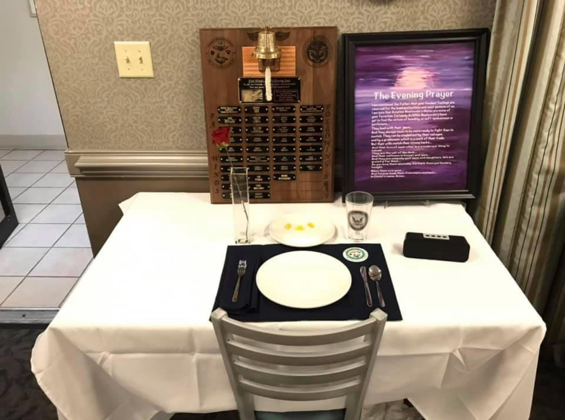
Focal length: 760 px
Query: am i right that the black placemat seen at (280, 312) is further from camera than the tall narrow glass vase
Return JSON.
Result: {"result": false}
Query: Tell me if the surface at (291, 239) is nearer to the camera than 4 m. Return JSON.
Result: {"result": true}
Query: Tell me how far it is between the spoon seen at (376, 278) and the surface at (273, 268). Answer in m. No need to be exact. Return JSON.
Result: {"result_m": 0.3}
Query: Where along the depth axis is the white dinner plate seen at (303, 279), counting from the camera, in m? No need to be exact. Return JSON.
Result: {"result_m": 2.1}
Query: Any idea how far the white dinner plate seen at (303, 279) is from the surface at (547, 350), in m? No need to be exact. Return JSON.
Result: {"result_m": 1.3}
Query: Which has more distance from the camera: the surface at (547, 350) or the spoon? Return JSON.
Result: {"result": "surface at (547, 350)"}
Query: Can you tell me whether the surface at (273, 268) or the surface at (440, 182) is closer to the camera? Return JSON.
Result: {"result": "surface at (273, 268)"}
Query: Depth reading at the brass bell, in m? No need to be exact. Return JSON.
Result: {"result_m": 2.3}
